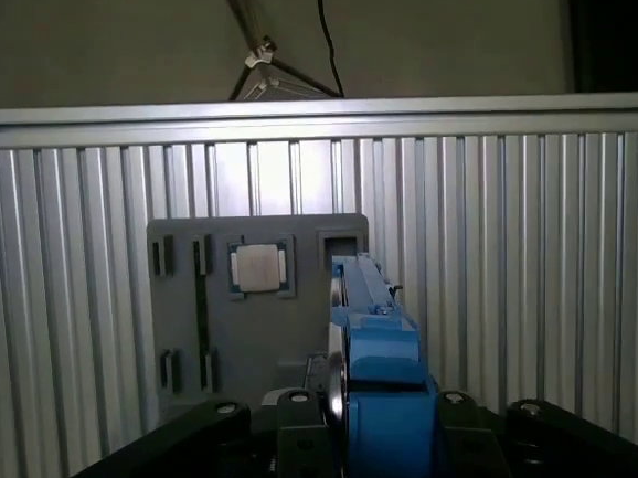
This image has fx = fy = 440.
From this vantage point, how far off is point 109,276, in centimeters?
The camera is 41.7 centimeters from point 109,276.
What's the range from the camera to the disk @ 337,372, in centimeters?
I'd say 12.5 centimeters.
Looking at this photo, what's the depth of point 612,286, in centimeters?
It's 42.3 centimeters away.
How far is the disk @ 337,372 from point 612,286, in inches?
It's about 16.3 inches.
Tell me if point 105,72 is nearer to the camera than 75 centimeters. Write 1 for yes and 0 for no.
0
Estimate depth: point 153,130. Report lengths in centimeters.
I'd estimate 40.5 centimeters.
